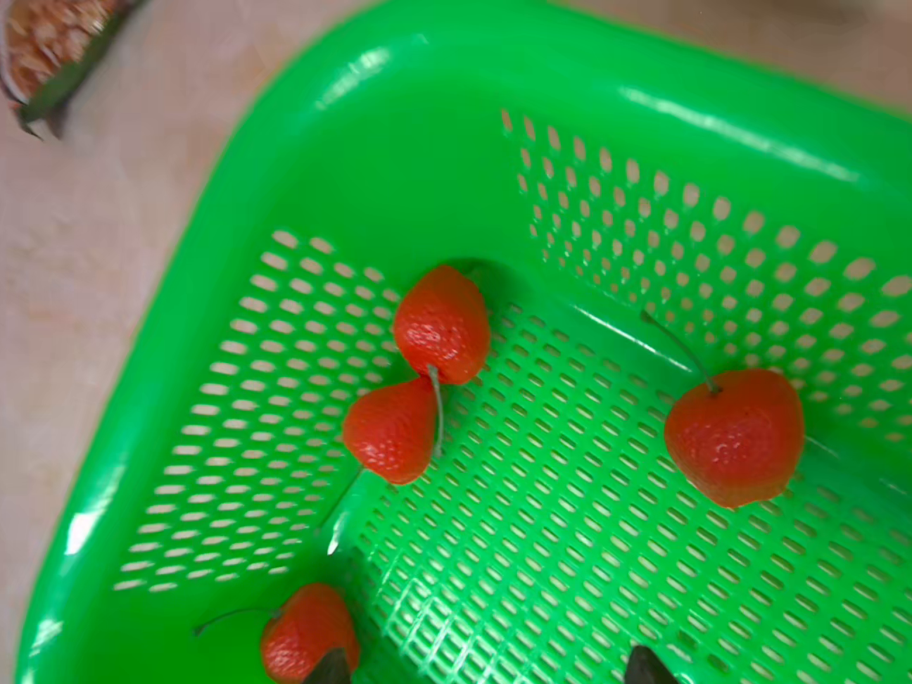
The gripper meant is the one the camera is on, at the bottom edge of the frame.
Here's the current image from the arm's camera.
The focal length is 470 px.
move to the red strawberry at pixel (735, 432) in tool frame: 78mm right, 18mm up, 66mm forward.
